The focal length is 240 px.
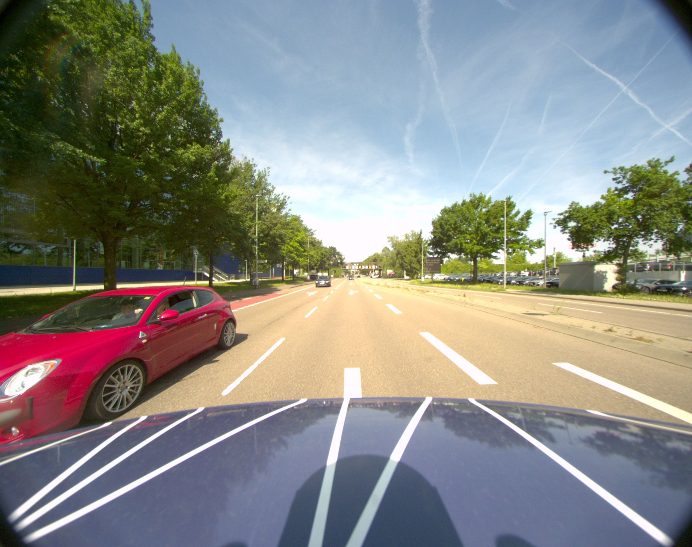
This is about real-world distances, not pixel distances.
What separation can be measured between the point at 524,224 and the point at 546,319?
3190 centimetres

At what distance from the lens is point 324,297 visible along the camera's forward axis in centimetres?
1775

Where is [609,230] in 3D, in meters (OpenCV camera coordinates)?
(17.82, -3.13, 16.50)

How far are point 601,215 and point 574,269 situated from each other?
9.43 metres

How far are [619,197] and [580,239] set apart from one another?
337 cm

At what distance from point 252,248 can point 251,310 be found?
15.2m

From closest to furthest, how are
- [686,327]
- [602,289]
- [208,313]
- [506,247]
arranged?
[208,313] < [686,327] < [602,289] < [506,247]

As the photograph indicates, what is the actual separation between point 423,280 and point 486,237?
72.7ft

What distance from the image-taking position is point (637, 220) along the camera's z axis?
16338mm

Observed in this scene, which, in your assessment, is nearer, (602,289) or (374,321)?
(374,321)

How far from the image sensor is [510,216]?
32350 millimetres

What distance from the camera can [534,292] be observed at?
22.6m

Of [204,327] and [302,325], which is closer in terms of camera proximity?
[204,327]

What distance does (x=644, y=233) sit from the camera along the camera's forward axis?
16.9m

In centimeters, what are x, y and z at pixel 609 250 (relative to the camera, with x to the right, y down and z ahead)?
(1910, -184, 1767)

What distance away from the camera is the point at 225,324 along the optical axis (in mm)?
5198

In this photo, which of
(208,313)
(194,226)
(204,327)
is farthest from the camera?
(194,226)

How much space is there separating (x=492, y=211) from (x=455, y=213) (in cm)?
571

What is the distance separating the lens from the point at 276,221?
32.1 metres

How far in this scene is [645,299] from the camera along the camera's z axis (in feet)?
49.0

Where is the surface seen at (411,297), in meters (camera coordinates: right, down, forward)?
(4.35, 1.42, 16.48)

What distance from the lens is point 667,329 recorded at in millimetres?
7110

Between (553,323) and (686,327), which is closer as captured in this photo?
(553,323)
